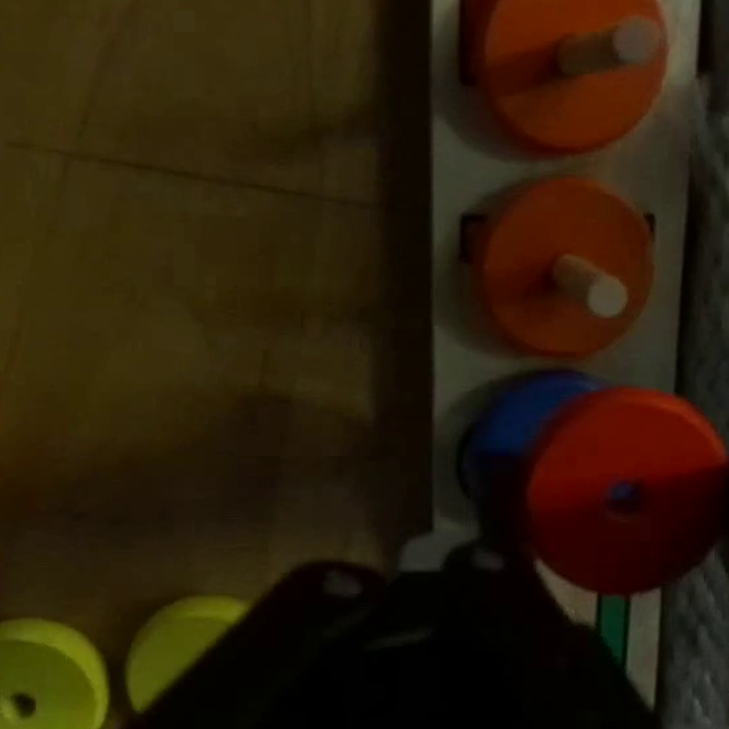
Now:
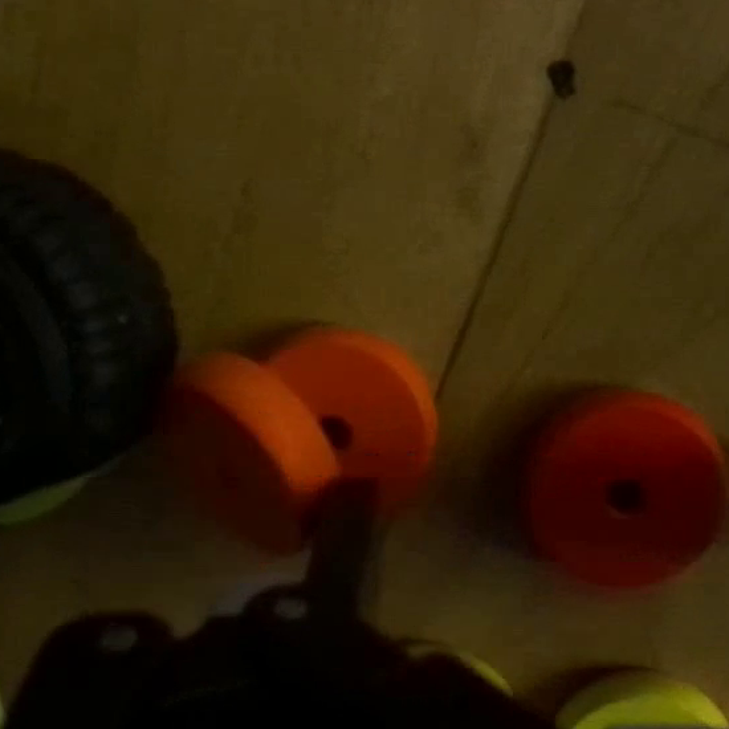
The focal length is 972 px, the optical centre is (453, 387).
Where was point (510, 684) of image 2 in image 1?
[88, 635]
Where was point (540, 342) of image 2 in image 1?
[14, 347]
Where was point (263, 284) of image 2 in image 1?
out of view
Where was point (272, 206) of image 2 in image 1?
out of view
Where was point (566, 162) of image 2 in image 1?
out of view
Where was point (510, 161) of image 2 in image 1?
out of view
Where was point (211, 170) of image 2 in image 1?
out of view
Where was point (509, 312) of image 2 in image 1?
out of view
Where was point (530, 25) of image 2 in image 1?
out of view
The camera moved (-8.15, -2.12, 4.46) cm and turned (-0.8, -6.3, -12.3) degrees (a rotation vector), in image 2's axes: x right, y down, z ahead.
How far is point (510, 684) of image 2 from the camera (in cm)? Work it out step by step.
Match in image 1: (88, 635)
Lens distortion: small
Corrected for the turn = (88, 635) rotated by (0.8, 6.3, 12.3) degrees = (165, 543)
Parallax in x = 165 - 510 = -345 px
Pixels from centre = 165 - 453 = -288 px
Depth = (focal length · move right - pixels from centre · move ahead) / parallax = (972 · (-8.15) - (-288) · 4.46) / (-345) = (-7921.8 - (-1284.48)) / (-345) = -6637.32 / (-345) = 19.2 cm
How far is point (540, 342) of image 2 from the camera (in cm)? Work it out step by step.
Match in image 1: (14, 347)
Lens distortion: small
Corrected for the turn = (14, 347) rotated by (0.8, 6.3, 12.3) degrees = (155, 258)
Parallax in x = 155 - 540 = -385 px
Pixels from centre = 155 - 453 = -298 px
Depth = (focal length · move right - pixels from centre · move ahead) / parallax = (972 · (-8.15) - (-298) · 4.46) / (-385) = (-7921.8 - (-1329.08)) / (-385) = -6592.72 / (-385) = 17.1 cm
